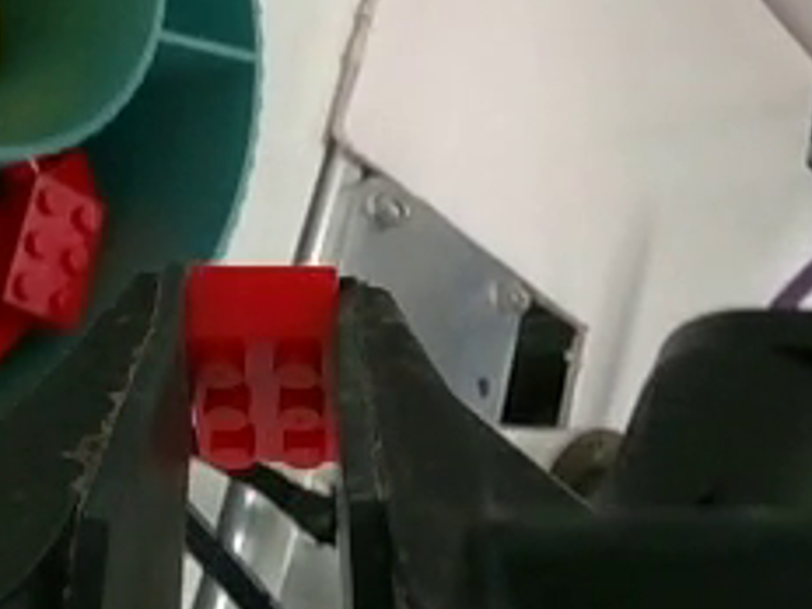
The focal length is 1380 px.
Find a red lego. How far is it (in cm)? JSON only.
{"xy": [260, 323], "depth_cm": 13.8}
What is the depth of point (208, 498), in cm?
34.3
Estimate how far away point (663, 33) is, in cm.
53.7
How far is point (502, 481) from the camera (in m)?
0.09
